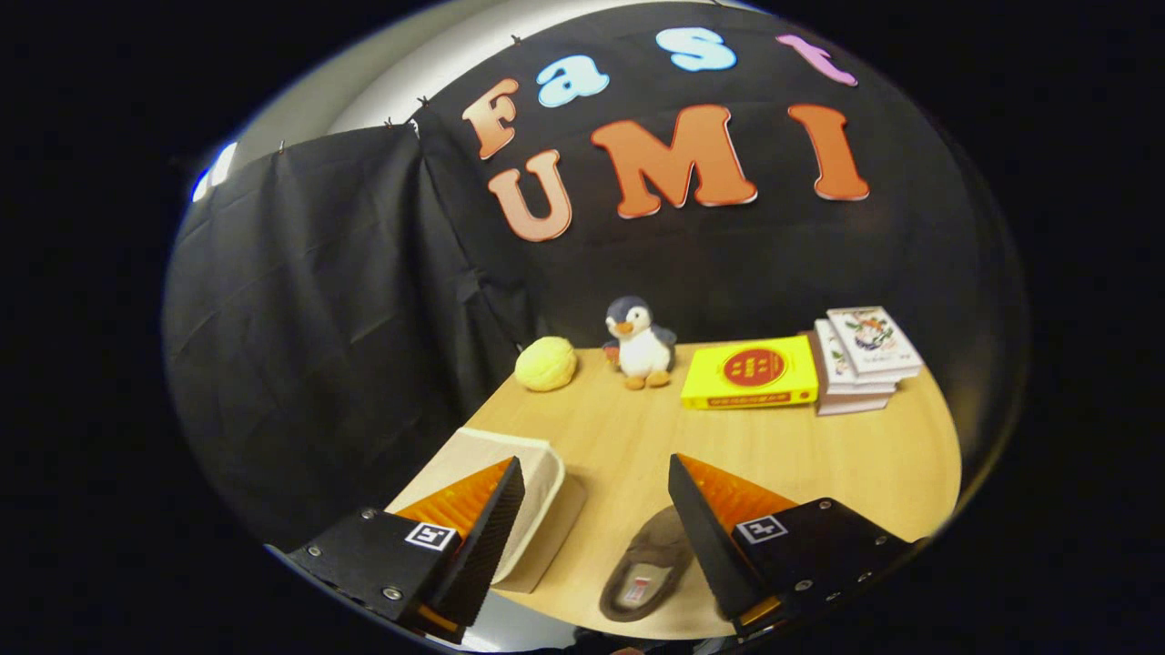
Hey, how wide's the yellow ball? Report lengths in cm. Leave out the unit. 18
Tell me which of the light wooden tabletop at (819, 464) and the yellow box at (750, 373) sits nearer to the lens. light wooden tabletop
How far apart are the yellow box at (750, 373) and the light wooden tabletop in real space, point to point? Report lengths in cm. Leave out the unit. 25
Which is farther from the spot the photo was taken from, the cream box at (532, 491) or the plush penguin? plush penguin
